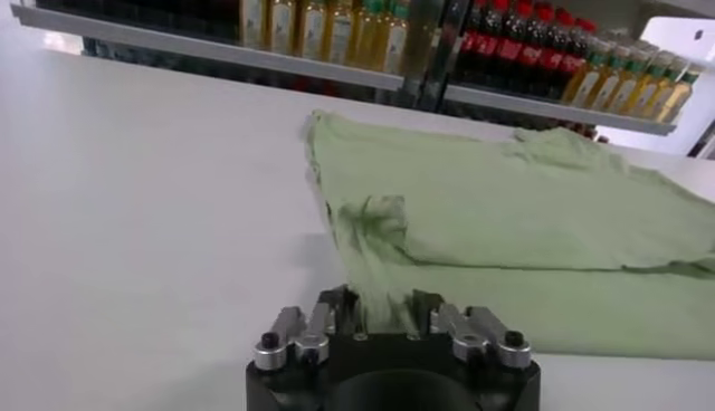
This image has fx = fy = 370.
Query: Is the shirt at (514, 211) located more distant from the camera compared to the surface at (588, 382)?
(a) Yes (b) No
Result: (a)
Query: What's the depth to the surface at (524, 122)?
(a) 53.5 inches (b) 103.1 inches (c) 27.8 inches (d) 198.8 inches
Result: (a)
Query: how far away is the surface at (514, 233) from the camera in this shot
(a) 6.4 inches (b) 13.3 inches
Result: (b)
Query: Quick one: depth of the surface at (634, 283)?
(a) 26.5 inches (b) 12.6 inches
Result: (b)
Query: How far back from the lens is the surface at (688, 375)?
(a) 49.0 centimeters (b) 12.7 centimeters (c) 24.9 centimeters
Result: (c)
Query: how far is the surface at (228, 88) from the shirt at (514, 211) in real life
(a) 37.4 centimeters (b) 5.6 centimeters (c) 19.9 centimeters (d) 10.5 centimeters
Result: (a)
